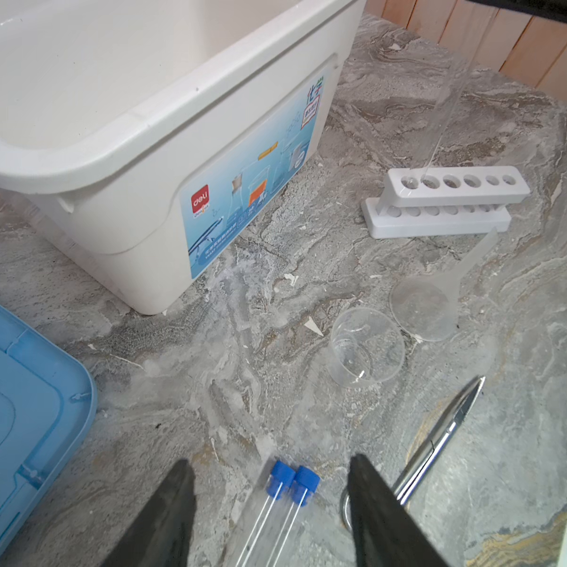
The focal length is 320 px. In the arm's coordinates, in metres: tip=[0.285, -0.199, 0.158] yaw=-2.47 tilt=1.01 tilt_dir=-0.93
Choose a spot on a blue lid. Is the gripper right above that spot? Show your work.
Blue lid: pixel (280, 475)
Going straight down, the gripper lands at: (258, 489)
Gap right in the image ≈ 0.015 m
Gap up in the image ≈ 0.007 m
Image right, in the arm's axes = (cos(yaw), sin(yaw)) = (cos(-2.47), sin(-2.47)) = (-0.783, -0.622)
Image up, in the arm's axes = (-sin(yaw), cos(yaw)) = (0.622, -0.783)
Move = gap right * image right + gap up * image up = 0.015 * (-0.783, -0.622) + 0.007 * (0.622, -0.783) = (-0.007, -0.015) m
Target = tip + move = (0.285, -0.199) + (-0.007, -0.015) = (0.278, -0.214) m
Length of the move = sqrt((-0.007)^2 + (-0.015)^2) = 0.017 m
Lined up (within 0.02 m)? 0.017 < 0.02, so yes
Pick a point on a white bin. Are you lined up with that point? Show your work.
White bin: pixel (142, 113)
Going straight down, the gripper lands at: (258, 489)
Gap right in the image ≈ -0.051 m
Gap up in the image ≈ 0.119 m
Image right, in the arm's axes = (cos(yaw), sin(yaw)) = (cos(-2.47), sin(-2.47)) = (-0.783, -0.622)
Image up, in the arm's axes = (-sin(yaw), cos(yaw)) = (0.622, -0.783)
Move = gap right * image right + gap up * image up = -0.051 * (-0.783, -0.622) + 0.119 * (0.622, -0.783) = (0.114, -0.061) m
Target = tip + move = (0.285, -0.199) + (0.114, -0.061) = (0.399, -0.260) m
Length of the move = sqrt(0.114^2 + (-0.061)^2) = 0.129 m
Lined up (within 0.02 m)? 0.129 >= 0.02, so no
